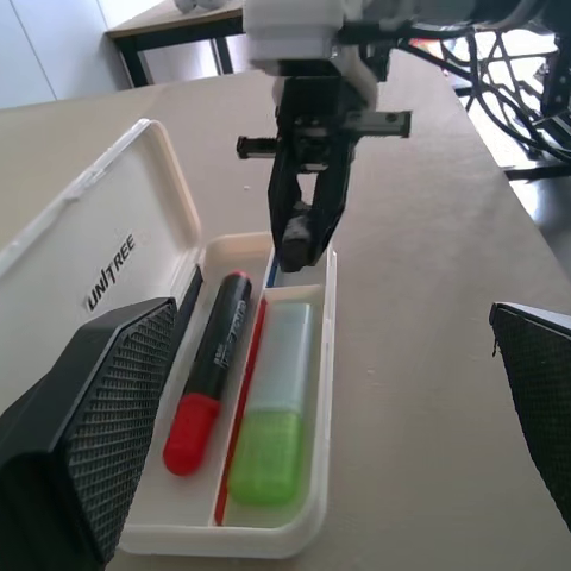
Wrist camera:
### Set the gripper width for the red marker at (207, 370): how wide is it? [millimeters]
approx. 17 millimetres

### Depth estimate for the chunky lime-green highlighter at (275, 401), please. [millimeters]
approx. 207 millimetres

### Find the depth of the red marker at (207, 370). [millimeters]
approx. 224 millimetres

